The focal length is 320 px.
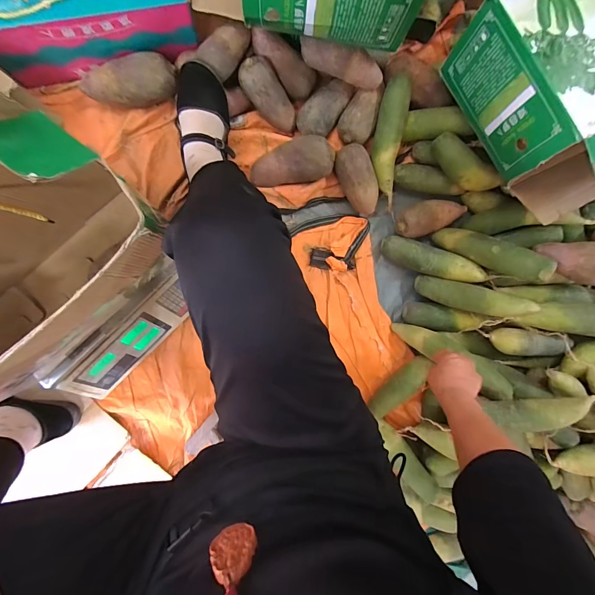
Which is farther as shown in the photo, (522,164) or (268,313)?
(522,164)

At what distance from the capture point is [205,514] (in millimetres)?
301

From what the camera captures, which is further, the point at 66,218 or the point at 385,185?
the point at 385,185

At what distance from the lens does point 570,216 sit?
629mm

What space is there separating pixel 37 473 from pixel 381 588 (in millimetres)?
692

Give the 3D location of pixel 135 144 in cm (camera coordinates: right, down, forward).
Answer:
(-32.4, -30.8, 64.5)

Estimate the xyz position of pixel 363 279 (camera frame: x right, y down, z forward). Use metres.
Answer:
(0.149, -0.041, 0.723)

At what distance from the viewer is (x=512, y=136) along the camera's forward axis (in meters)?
0.533

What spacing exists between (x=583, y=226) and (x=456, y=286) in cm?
28.0

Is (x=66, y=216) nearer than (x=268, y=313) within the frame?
No

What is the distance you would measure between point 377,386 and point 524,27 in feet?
2.203

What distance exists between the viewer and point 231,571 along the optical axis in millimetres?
221

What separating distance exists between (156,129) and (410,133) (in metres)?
0.522

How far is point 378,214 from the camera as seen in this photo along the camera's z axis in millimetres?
716

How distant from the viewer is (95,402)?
0.666 m

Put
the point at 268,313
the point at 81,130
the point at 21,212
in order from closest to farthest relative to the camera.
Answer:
the point at 268,313 < the point at 21,212 < the point at 81,130

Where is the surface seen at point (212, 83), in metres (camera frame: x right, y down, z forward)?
(-0.146, -0.369, 0.553)

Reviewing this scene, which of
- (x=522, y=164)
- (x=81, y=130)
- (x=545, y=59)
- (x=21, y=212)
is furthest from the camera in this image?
(x=81, y=130)

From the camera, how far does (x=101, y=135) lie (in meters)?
0.633

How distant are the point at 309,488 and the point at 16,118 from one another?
1.403ft

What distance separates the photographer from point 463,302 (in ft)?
2.132

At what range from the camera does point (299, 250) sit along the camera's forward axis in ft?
2.296

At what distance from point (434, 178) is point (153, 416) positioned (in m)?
0.777
